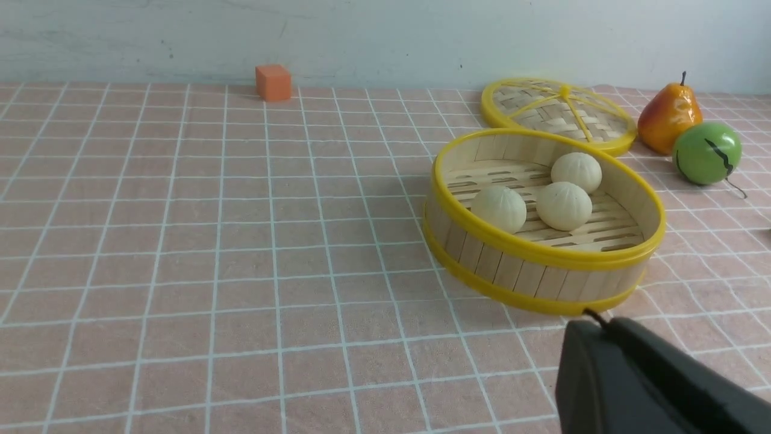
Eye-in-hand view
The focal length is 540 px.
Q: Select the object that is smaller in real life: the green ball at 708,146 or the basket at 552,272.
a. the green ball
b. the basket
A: a.
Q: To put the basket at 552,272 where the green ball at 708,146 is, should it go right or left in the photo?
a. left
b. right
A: b.
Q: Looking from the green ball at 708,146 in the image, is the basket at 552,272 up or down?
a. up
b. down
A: b.
